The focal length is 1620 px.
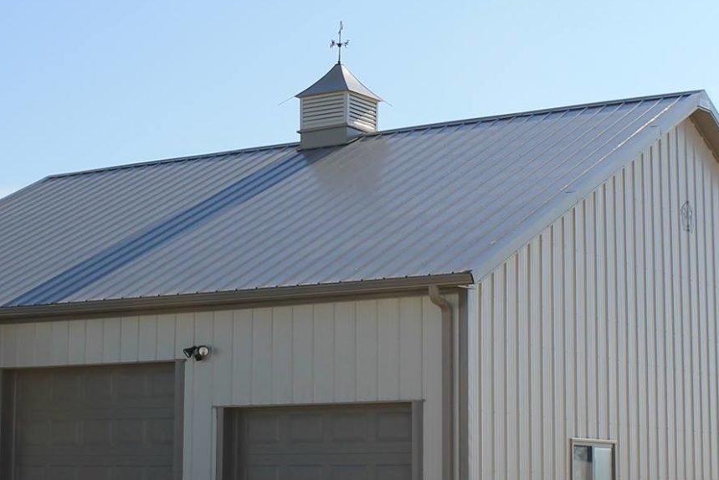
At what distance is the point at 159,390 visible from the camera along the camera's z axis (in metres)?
18.8

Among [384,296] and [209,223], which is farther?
[209,223]

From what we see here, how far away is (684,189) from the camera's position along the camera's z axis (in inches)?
856

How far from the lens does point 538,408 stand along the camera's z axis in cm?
1774

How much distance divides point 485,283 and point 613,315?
10.1ft

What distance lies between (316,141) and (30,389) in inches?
258

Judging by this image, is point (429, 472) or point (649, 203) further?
point (649, 203)

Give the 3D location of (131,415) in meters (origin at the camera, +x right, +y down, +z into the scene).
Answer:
(-2.69, 2.07, 19.05)

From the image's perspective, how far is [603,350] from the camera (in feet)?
63.0

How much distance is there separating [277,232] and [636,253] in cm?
445

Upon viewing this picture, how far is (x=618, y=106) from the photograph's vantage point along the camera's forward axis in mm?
22229

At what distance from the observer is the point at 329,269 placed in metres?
17.5

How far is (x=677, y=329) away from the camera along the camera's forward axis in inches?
831

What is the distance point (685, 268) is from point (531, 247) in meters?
4.32

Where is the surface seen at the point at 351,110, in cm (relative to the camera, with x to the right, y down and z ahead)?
(-12, -193, 2429)

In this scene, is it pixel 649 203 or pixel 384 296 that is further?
pixel 649 203

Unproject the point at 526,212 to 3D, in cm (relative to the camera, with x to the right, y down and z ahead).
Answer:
(183, -30, 1791)

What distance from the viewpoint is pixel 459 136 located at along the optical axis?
22727mm

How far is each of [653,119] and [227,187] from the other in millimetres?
6054

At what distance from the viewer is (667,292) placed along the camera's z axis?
825 inches

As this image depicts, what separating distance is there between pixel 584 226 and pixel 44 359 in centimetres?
666
